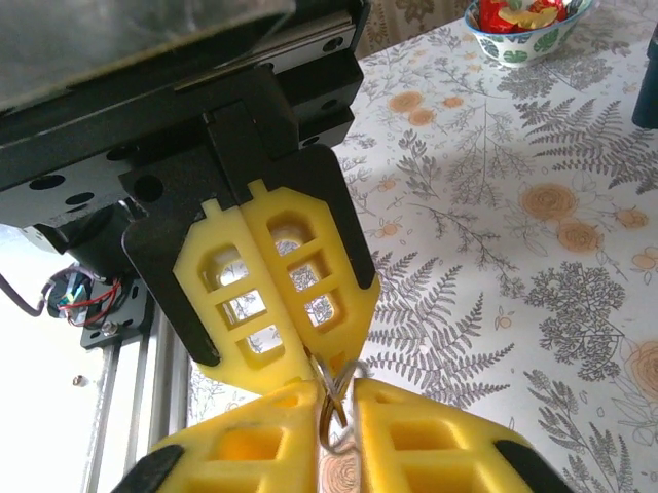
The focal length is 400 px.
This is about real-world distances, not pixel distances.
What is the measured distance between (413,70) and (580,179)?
0.267 metres

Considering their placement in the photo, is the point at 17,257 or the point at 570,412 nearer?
the point at 570,412

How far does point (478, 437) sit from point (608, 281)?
10.32 inches

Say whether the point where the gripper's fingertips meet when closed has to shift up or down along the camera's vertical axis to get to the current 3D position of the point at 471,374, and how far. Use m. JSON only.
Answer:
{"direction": "down", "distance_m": 0.048}

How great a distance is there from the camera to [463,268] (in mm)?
310

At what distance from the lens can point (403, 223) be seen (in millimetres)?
356

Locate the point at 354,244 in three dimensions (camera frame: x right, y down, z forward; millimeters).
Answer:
(6, 0, 103)

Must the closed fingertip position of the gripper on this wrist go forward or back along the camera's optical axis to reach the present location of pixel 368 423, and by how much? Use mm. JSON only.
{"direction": "back", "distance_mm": 23}

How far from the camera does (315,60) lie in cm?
11.5

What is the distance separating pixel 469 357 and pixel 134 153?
9.55 inches

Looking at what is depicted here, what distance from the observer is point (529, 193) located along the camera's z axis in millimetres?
334

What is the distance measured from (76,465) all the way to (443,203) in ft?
1.199

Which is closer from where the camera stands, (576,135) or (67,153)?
(67,153)

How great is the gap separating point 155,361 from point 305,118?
0.976ft

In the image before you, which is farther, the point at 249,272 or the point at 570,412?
the point at 570,412

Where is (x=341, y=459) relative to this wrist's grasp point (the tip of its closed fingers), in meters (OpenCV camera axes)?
(0.005, 0.098, 0.157)

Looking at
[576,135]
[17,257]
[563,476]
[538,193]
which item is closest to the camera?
[563,476]

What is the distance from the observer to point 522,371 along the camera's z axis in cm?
25.1

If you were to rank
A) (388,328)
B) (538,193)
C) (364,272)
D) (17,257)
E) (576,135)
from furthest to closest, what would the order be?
(17,257), (576,135), (538,193), (388,328), (364,272)

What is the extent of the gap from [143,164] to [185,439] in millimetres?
64

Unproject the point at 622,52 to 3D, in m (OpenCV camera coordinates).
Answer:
(0.299, -0.199, 0.408)

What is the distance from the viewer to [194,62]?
0.089 metres

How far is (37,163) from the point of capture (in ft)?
0.263

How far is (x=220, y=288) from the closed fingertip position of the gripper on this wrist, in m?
0.039

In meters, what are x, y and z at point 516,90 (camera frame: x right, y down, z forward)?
(0.195, -0.165, 0.421)

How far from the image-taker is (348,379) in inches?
4.29

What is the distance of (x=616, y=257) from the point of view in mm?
278
